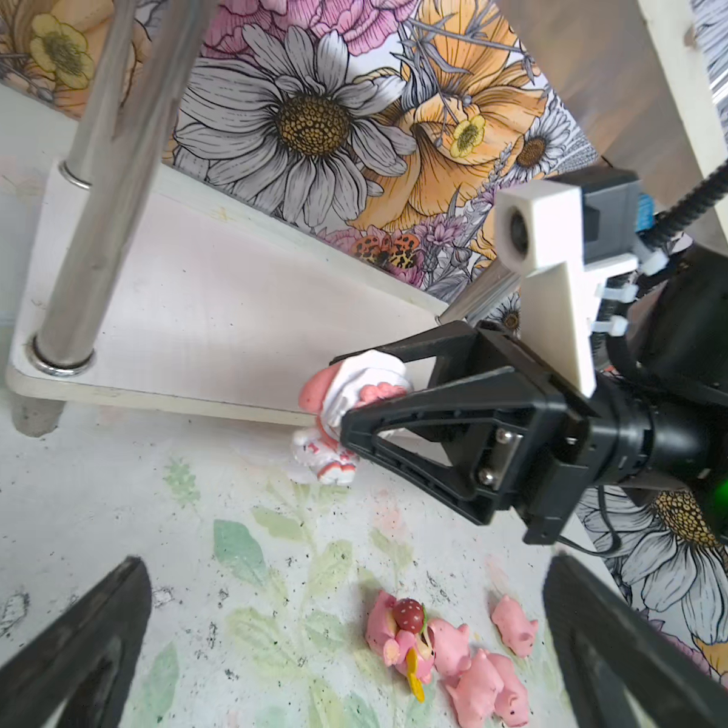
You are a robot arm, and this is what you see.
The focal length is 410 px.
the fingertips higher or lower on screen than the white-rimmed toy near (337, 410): lower
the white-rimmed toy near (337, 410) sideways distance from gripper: 0.4 cm to the left
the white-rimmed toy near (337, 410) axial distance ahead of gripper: 8.6 cm
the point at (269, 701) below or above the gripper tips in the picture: below
